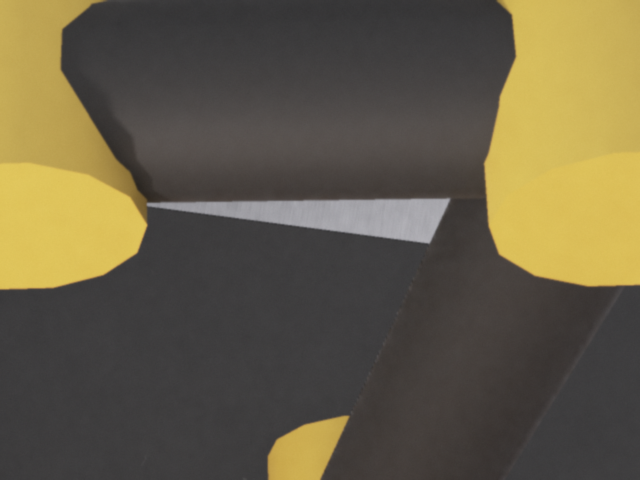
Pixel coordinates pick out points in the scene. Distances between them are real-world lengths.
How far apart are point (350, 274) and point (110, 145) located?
598mm

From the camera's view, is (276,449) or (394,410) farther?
(276,449)

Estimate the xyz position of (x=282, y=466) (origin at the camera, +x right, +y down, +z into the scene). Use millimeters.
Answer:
(-20, 120, 1419)

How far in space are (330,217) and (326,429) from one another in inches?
43.76

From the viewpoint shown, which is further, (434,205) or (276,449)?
(434,205)

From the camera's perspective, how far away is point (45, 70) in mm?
1018

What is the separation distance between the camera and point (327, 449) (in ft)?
4.60

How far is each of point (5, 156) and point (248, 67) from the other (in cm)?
9.7

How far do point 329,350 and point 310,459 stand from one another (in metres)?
0.19

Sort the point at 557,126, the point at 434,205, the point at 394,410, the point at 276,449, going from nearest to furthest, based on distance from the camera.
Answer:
1. the point at 557,126
2. the point at 394,410
3. the point at 276,449
4. the point at 434,205

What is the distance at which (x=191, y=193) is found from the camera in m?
1.03

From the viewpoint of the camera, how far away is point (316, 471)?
1.40 meters

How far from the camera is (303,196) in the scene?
1030 mm

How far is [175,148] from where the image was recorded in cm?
101.5

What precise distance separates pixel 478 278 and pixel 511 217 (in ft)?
0.37

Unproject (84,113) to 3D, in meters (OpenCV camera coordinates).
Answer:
(-0.090, -0.048, 1.018)

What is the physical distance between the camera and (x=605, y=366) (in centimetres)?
157.8

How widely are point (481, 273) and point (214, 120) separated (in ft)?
0.46

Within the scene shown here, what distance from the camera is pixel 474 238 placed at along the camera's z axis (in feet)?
3.51

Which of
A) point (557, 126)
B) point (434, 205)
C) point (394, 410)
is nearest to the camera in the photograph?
point (557, 126)

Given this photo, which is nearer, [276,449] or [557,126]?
[557,126]

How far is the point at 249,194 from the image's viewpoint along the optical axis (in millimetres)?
1032

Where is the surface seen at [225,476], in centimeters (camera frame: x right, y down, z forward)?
(-5.5, 13.7, 154.8)
